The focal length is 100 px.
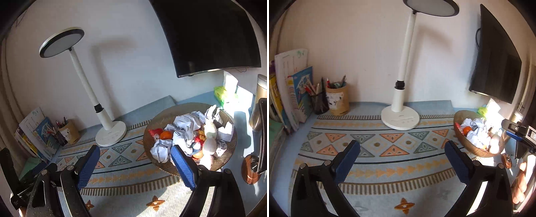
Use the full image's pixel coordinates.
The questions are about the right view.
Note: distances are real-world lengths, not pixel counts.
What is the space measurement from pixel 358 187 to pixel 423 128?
299 mm

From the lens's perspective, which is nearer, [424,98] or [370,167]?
[370,167]

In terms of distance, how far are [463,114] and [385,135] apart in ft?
1.13

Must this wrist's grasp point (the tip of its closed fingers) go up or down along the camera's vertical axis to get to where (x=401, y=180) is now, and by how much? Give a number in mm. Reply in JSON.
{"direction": "down", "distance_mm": 130}

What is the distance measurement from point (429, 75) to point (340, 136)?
1.471 feet

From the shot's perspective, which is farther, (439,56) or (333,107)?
(439,56)

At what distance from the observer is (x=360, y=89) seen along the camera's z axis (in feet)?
1.38

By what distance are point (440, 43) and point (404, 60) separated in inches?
8.56

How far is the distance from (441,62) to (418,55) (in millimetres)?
126

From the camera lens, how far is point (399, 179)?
0.21 meters

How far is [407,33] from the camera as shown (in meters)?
0.27

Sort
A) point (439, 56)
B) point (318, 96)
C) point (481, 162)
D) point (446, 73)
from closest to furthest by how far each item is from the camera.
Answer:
point (481, 162)
point (318, 96)
point (439, 56)
point (446, 73)

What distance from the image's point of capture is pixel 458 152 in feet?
0.26

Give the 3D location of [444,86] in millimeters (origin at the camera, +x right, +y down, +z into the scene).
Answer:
(229, -133, 497)

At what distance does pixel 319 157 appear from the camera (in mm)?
200

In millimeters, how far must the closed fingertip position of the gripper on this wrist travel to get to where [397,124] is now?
230

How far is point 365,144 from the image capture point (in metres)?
0.28

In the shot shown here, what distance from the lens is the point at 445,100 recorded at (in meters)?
0.55

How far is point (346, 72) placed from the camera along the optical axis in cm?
36.7

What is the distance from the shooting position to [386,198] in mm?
161

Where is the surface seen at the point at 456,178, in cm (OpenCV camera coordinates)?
(15.4, 18.7, 21.1)

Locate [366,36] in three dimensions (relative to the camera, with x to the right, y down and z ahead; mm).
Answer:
(-136, -291, 307)

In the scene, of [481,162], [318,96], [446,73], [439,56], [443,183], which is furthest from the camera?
[446,73]

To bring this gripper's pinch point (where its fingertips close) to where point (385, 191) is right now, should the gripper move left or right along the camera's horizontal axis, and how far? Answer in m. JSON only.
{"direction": "left", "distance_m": 0.035}

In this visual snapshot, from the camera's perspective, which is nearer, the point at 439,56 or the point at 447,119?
the point at 439,56

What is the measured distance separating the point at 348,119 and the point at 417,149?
28.0cm

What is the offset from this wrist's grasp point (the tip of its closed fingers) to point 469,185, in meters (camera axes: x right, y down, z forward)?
(0.044, 0.013, -0.090)
